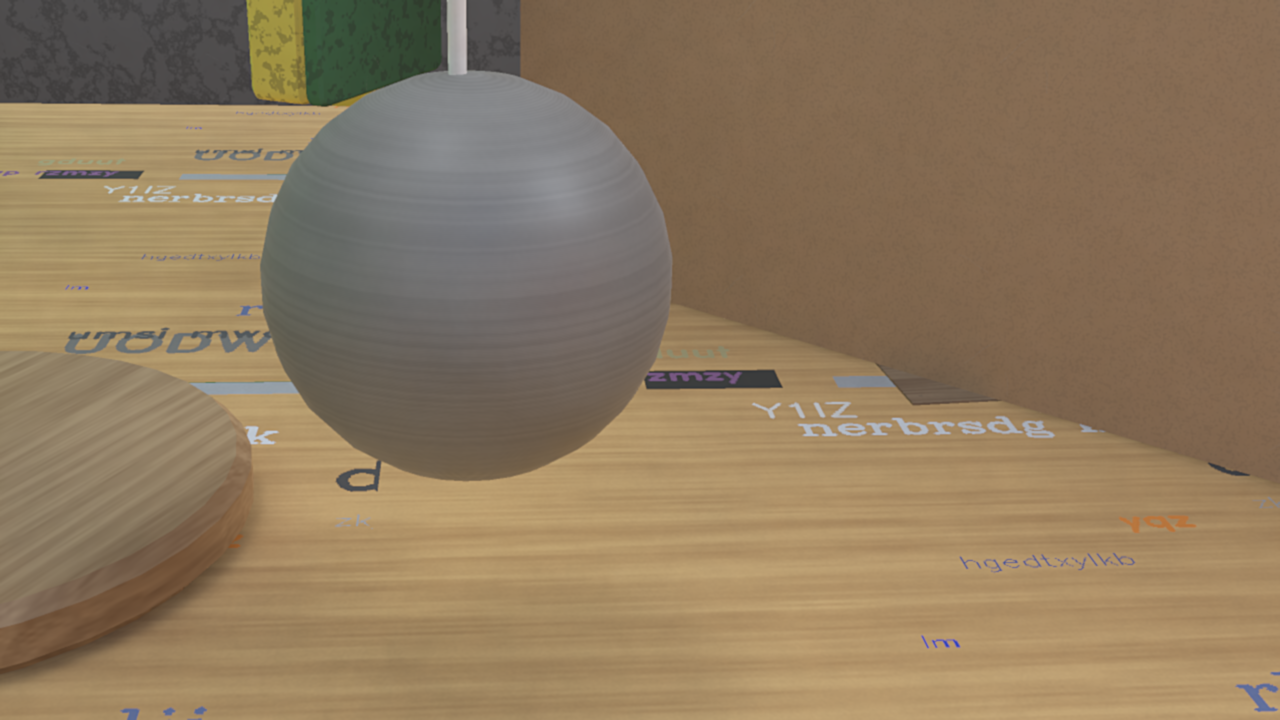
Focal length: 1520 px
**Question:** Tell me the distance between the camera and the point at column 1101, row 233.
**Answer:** 14.6 inches

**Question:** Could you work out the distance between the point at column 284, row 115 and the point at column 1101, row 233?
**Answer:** 16.6 inches

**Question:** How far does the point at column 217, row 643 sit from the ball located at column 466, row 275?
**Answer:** 4.2 inches

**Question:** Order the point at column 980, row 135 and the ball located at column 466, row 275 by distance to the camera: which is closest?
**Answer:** the ball located at column 466, row 275

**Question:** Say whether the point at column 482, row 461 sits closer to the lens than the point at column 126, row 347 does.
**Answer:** yes

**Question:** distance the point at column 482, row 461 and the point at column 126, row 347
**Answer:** 8.6 inches

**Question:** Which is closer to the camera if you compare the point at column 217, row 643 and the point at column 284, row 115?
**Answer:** the point at column 217, row 643

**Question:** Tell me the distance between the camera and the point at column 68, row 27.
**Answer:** 162.2 inches

